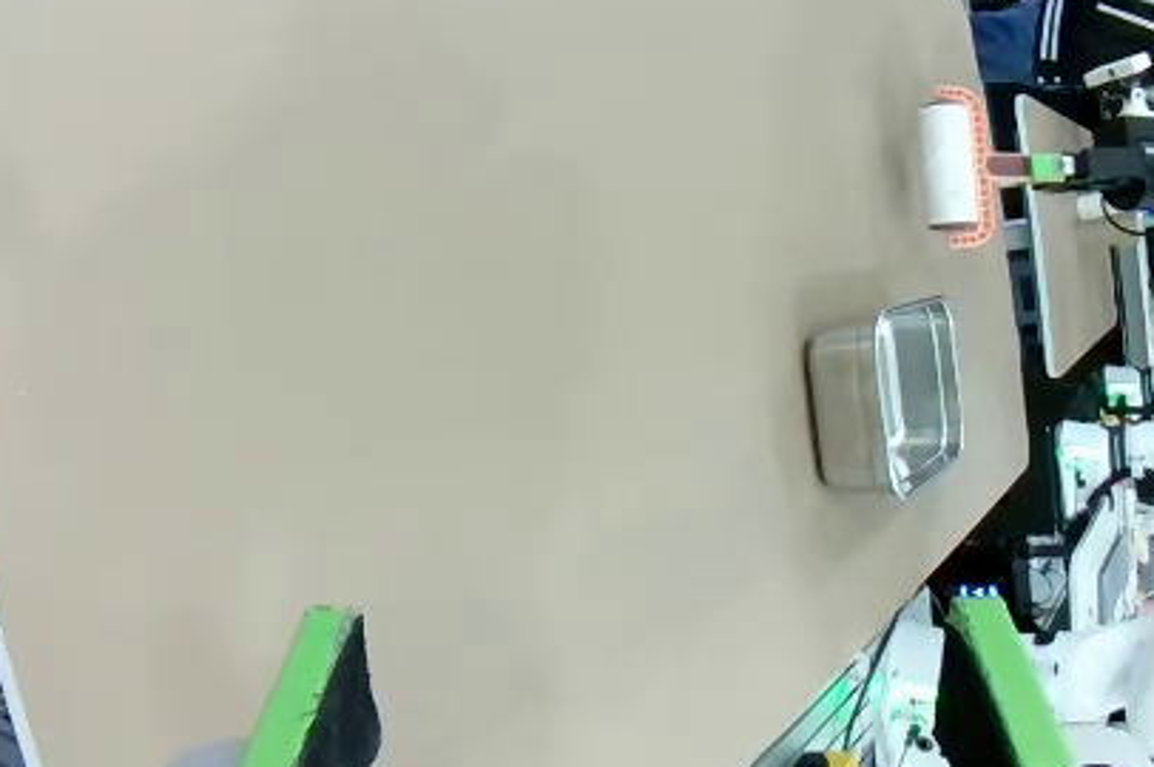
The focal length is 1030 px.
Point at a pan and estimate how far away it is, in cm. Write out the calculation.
Pixel: (888, 396)
Edge pixels: (875, 316), (896, 499)
Size in pixels = sqrt((896 - 875)**2 + (499 - 316)**2) = 184 px
Real size ~ 11.8 cm
Distance from the camera = focal length * real size / size in pixels = 1030 * 11.8 / 184 = 66.1 cm
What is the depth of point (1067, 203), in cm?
231.0
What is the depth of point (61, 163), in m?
0.263
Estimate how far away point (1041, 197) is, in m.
2.094
